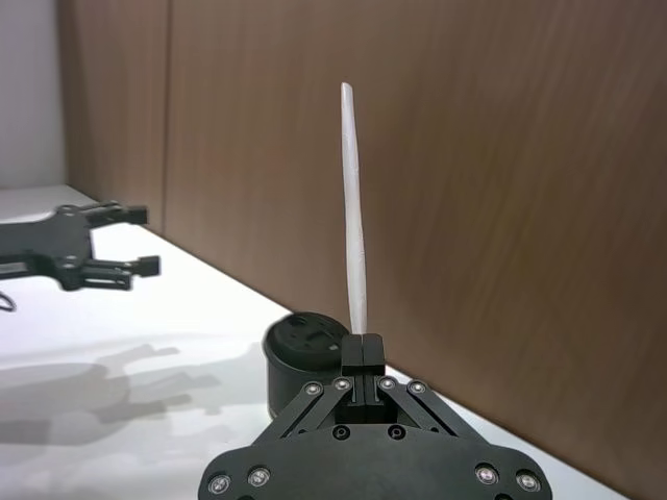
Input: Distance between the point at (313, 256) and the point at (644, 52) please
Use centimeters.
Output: About 41.1 cm.
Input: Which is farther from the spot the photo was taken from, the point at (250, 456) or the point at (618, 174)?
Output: The point at (618, 174).
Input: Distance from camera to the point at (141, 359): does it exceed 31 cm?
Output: Yes.
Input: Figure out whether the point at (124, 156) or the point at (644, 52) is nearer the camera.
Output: The point at (644, 52).
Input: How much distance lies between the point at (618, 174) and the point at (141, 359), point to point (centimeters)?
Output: About 51.8 cm.
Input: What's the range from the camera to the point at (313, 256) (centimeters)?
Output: About 57.6 cm.
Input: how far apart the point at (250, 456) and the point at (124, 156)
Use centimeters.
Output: About 81.1 cm.
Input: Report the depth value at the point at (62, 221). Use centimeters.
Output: About 35.9 cm.
